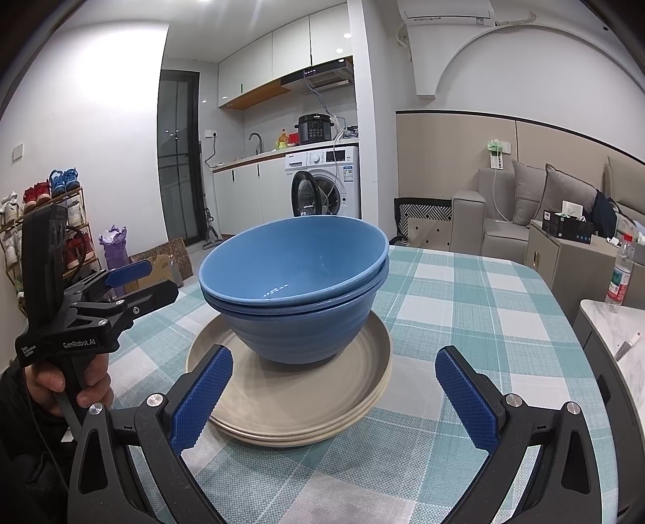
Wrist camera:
**distance camera the beige plates located at (x=298, y=399)
In millimeters, please. Roughly is fine. Leave out the unit.**
194

**distance camera the blue bowls located at (x=294, y=282)
In millimeters, please. Roughly is fine. Leave out the unit.**
280

**distance camera the spot at (x=469, y=334)
In millimeters, please. Roughly is fine. Leave out the unit.**
273

**distance camera the spot at (x=265, y=215)
In millimeters, please. Roughly is fine. Leave out the unit.**
2259

**distance camera the spot at (x=356, y=213)
In millimeters, please. Roughly is fine. Leave out the unit.**
1715

